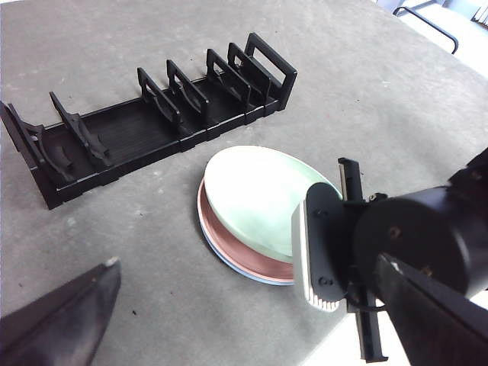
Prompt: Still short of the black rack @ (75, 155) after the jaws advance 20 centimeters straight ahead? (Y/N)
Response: Y.

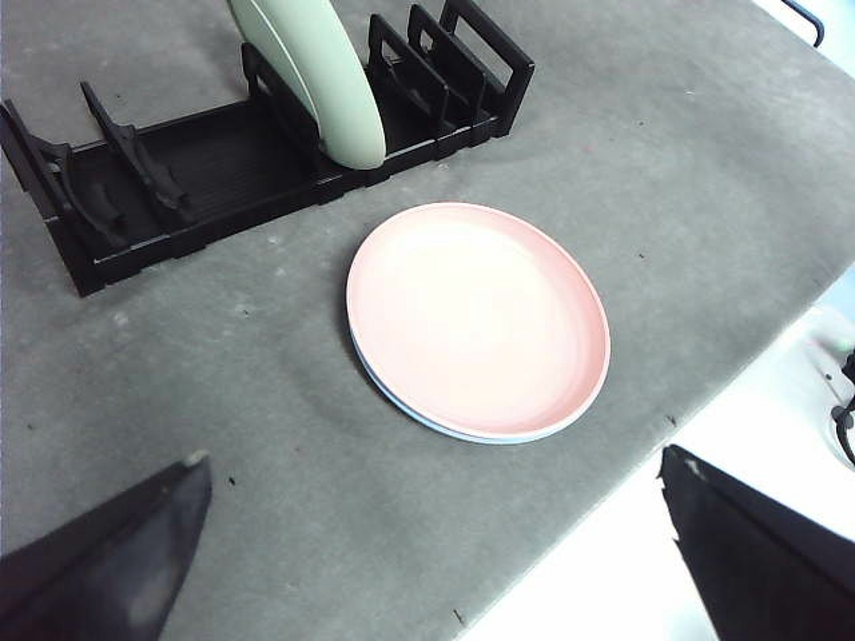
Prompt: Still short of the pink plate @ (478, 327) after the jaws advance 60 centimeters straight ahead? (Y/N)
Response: N.

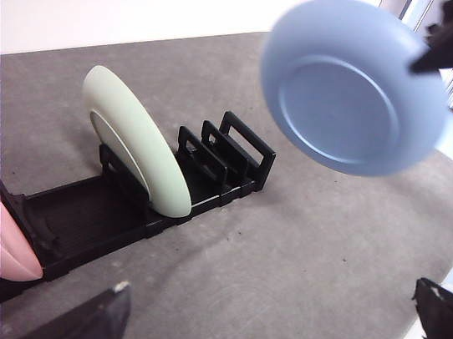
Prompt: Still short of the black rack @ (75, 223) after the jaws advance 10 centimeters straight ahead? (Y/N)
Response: Y.

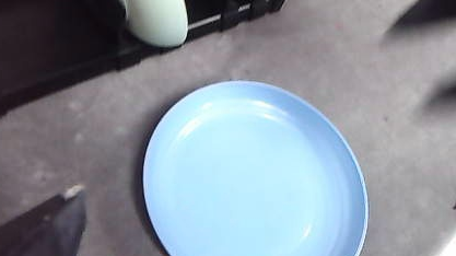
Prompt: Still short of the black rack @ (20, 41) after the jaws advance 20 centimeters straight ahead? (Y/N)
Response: Y.

